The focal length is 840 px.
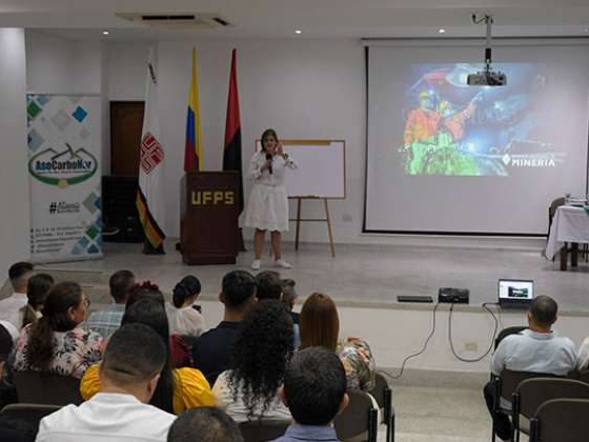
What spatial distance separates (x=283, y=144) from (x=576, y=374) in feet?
22.1

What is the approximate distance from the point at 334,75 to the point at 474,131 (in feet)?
6.54

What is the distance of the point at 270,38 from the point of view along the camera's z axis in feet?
37.2

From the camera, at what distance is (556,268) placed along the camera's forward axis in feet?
31.3

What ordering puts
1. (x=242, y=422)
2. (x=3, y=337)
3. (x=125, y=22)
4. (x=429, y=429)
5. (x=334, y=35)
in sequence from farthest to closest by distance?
(x=334, y=35)
(x=125, y=22)
(x=429, y=429)
(x=242, y=422)
(x=3, y=337)

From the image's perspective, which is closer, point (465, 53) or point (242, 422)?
point (242, 422)

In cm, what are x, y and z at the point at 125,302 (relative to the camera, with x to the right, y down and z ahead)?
(-95, 46, 473)

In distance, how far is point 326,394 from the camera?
2.30 meters

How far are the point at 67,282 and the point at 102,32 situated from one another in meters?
7.51

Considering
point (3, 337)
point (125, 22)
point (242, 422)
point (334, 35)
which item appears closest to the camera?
point (3, 337)

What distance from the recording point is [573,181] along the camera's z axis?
11013mm

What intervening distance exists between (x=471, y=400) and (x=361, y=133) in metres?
5.41

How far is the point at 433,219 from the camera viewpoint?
11.3 meters

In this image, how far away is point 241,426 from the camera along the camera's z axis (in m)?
3.22

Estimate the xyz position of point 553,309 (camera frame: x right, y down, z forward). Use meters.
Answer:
(1.40, 0.48, 4.60)

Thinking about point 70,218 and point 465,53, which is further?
point 465,53

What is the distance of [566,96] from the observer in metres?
11.0

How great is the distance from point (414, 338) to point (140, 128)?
19.7ft

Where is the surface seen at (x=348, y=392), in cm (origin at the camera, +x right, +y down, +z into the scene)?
(23, 73, 362)

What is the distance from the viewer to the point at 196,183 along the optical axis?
915cm

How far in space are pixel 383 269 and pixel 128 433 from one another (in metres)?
7.20

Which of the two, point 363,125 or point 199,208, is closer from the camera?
point 199,208

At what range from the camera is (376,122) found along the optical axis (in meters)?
11.3
